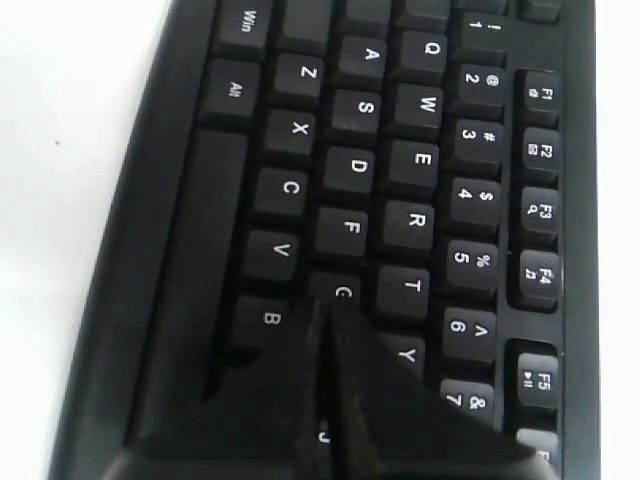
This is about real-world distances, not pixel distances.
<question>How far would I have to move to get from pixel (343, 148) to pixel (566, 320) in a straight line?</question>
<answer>3.1 inches</answer>
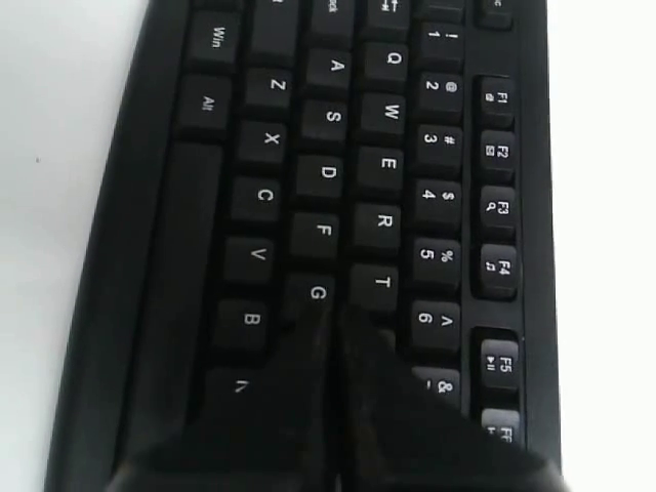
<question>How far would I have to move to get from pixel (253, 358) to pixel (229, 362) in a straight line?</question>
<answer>0.3 inches</answer>
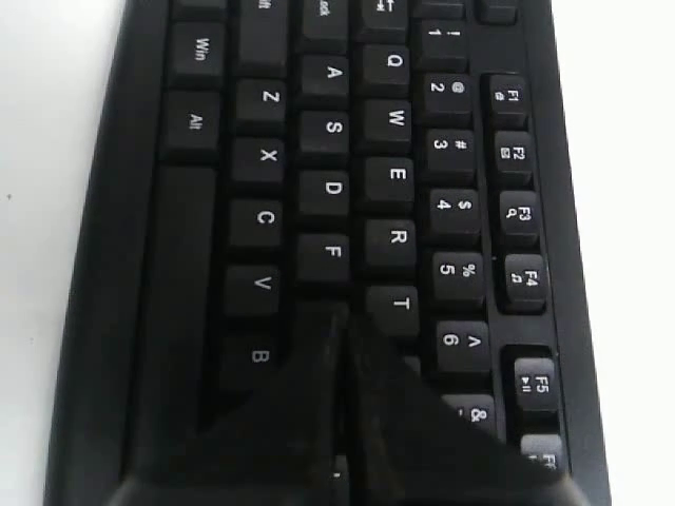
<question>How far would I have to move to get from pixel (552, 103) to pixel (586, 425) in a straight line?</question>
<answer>3.7 inches</answer>
